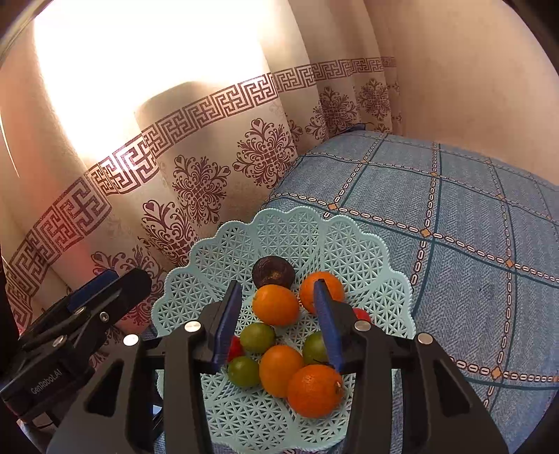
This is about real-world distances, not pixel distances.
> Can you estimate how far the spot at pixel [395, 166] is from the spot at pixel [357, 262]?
~22 cm
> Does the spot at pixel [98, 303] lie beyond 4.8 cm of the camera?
Yep.
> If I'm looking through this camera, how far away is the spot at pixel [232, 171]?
Its depth is about 39 cm.
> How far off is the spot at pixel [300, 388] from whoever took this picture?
Around 11 cm.
